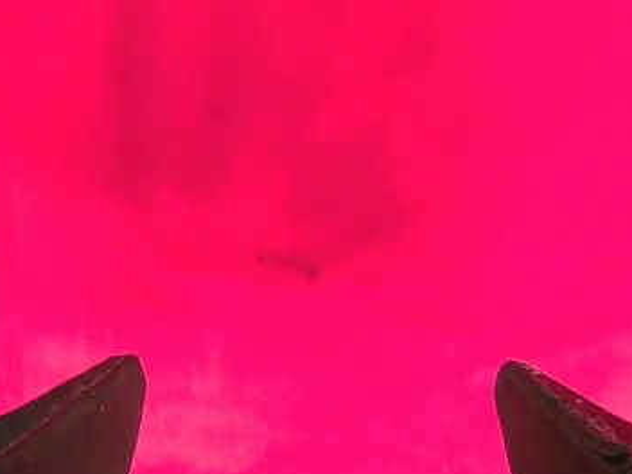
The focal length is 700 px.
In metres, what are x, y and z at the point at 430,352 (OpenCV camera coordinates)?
(0.031, 0.031, 0.185)

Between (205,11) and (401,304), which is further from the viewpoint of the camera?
(401,304)

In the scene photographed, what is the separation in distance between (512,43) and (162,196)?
0.278 ft

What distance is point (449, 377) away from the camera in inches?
7.45

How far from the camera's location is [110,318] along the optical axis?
0.561 feet

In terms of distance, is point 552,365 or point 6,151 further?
point 552,365

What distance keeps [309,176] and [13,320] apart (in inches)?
3.14

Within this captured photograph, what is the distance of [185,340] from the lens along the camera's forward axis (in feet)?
0.58

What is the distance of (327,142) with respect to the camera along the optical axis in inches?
6.30

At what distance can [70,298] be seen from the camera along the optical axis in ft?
0.55

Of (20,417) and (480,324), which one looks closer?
(20,417)

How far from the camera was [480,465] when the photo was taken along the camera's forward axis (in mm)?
203

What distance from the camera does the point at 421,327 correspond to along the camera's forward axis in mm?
182

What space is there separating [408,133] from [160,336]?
7.8cm

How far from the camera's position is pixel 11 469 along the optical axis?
0.289 ft

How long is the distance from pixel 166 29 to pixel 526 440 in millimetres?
109

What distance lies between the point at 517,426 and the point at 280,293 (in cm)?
6.7

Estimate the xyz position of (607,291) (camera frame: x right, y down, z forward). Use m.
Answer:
(0.078, 0.015, 0.184)

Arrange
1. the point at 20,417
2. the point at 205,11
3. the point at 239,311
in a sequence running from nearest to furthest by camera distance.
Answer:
the point at 20,417 → the point at 205,11 → the point at 239,311

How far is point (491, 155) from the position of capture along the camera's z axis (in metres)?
0.17

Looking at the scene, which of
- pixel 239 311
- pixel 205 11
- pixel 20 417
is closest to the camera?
pixel 20 417

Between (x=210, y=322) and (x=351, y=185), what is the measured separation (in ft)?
0.16

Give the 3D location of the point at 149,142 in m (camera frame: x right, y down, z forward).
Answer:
(-0.036, -0.020, 0.156)
